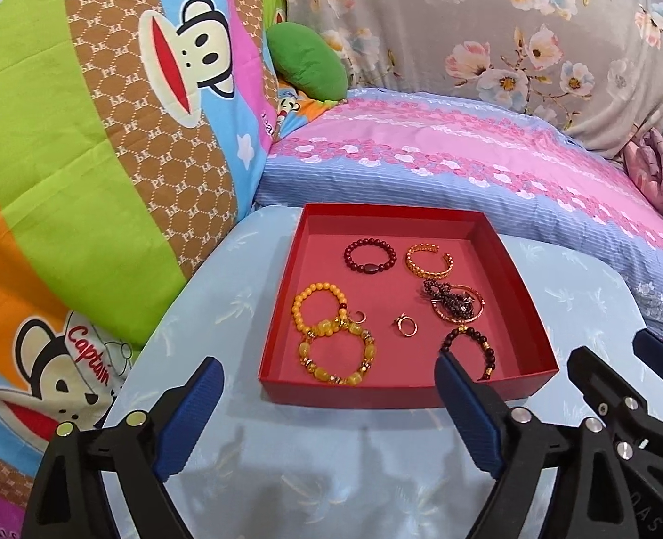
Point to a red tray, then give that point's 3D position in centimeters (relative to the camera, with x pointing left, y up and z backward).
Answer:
(388, 392), at (-4.0, -8.6, -18.8)

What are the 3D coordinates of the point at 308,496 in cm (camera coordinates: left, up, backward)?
(1.6, -16.7, -16.5)

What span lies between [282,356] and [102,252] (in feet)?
0.68

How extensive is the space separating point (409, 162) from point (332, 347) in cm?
37.8

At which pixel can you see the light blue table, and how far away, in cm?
(326,478), 17.6 cm

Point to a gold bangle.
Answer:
[482, 308]

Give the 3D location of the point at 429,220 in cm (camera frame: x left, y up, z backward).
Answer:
(-12.9, 6.5, -36.3)

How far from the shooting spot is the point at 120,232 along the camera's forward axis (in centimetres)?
23.9

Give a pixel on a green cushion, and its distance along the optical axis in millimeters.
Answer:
(308,66), 711 millimeters

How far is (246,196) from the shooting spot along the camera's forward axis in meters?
0.45

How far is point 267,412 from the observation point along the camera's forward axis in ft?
0.71

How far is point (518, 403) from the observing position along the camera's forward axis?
0.20 meters

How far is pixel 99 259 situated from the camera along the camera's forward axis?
0.710ft

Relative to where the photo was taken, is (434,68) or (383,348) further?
(434,68)

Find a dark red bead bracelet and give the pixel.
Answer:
(369,256)

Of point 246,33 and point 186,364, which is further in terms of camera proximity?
point 246,33

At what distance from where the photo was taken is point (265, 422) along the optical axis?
8.25 inches

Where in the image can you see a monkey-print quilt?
[68, 134]

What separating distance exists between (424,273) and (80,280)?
367mm

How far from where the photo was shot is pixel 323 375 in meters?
0.24

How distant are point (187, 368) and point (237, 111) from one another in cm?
38.6

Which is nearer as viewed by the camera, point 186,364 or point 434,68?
point 186,364

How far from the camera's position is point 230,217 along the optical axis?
1.333 ft
